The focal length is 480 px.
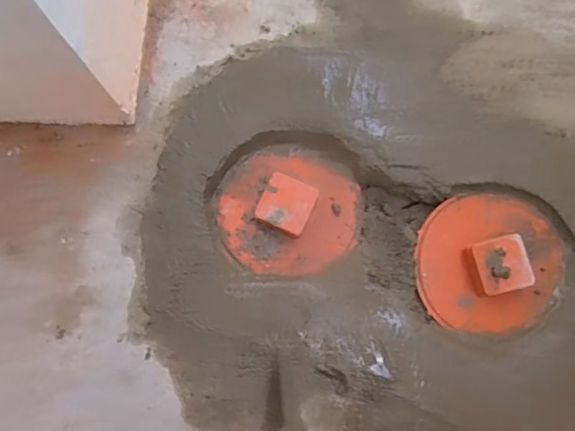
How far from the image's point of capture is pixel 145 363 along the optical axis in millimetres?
505

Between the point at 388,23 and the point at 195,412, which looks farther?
the point at 388,23

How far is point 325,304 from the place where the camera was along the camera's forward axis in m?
0.519

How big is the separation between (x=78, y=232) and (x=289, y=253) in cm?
23.3

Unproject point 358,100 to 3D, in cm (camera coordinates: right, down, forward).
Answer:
(8.2, -13.3, 55.9)

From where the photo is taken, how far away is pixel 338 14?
23.01 inches

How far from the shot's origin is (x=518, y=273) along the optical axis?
516 mm

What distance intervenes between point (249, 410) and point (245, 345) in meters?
0.065

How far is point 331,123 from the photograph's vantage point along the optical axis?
0.559 m

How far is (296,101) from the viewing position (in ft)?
1.847

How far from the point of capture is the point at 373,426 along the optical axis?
49.5 cm

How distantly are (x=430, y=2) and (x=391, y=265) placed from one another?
324 mm

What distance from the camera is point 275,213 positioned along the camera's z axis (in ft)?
1.742

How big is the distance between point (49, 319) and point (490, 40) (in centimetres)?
59.2

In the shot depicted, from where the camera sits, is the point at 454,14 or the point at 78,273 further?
the point at 454,14

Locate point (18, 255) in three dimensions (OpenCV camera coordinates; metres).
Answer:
(-0.293, 0.043, 0.528)

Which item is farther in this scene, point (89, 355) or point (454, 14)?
point (454, 14)

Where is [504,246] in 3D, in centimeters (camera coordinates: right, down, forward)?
(23.5, 3.3, 52.4)

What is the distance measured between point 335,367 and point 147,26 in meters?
0.442

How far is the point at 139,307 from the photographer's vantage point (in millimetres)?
512

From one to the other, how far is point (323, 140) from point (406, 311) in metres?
0.212
